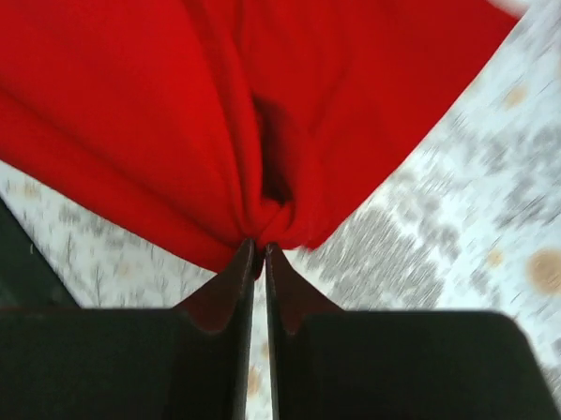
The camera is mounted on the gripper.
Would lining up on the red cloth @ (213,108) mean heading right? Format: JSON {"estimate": false}
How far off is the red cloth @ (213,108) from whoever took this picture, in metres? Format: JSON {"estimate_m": 0.241}
